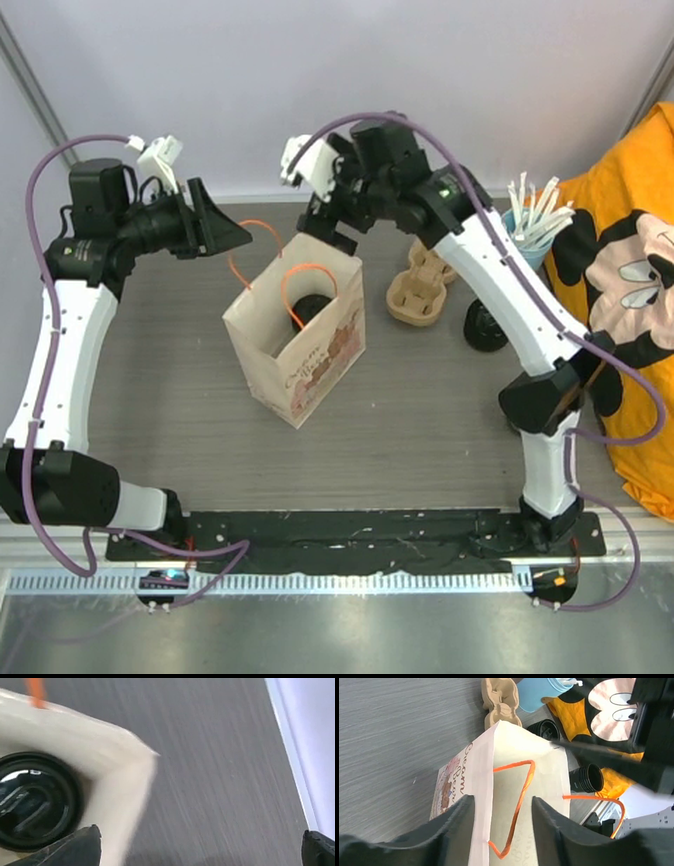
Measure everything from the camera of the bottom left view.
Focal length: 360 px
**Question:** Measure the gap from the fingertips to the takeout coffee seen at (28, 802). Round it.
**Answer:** 0.21 m.

